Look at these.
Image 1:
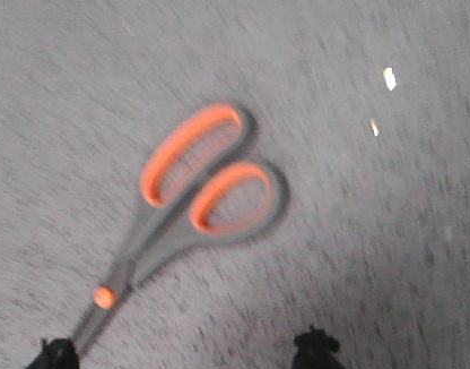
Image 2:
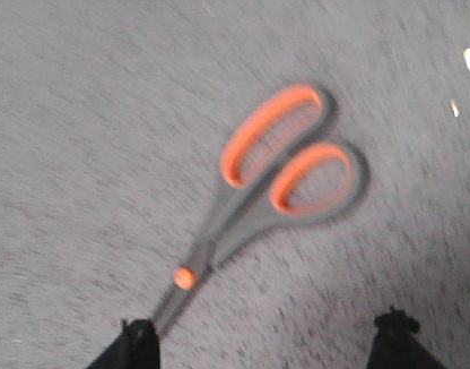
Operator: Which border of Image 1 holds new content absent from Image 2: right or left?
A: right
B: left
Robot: A
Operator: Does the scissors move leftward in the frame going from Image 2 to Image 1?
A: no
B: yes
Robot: B
